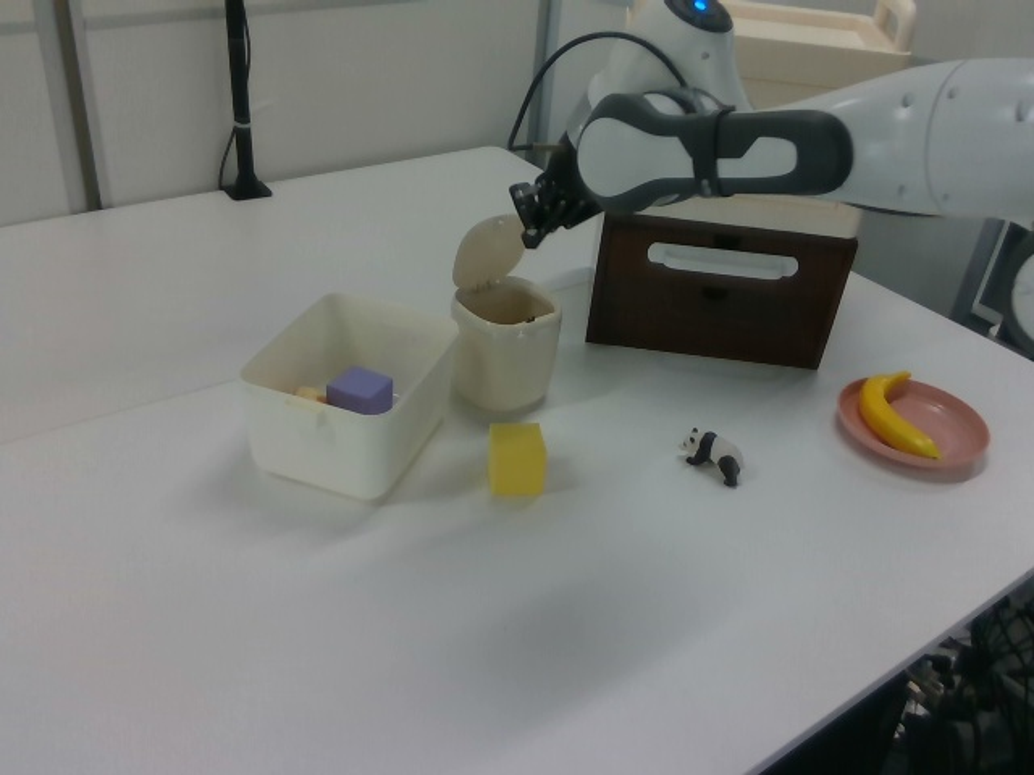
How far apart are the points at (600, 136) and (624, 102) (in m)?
0.034
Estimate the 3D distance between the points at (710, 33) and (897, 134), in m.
0.235
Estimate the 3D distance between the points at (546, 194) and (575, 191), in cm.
4.1
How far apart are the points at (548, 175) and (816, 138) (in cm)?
38.1
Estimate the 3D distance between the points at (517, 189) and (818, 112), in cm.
40.8
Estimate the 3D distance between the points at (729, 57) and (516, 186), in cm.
27.5
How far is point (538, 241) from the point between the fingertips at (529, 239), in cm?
1.8
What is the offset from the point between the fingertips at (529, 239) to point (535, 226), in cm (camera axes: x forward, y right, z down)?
-3.8, 0.7, -0.9
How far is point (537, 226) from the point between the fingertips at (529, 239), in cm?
4.7
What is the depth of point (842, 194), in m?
0.726
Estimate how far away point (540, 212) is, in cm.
111.6
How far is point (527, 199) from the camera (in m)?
1.066
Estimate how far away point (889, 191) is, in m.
0.709
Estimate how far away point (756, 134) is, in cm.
73.6
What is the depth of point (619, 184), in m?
0.832
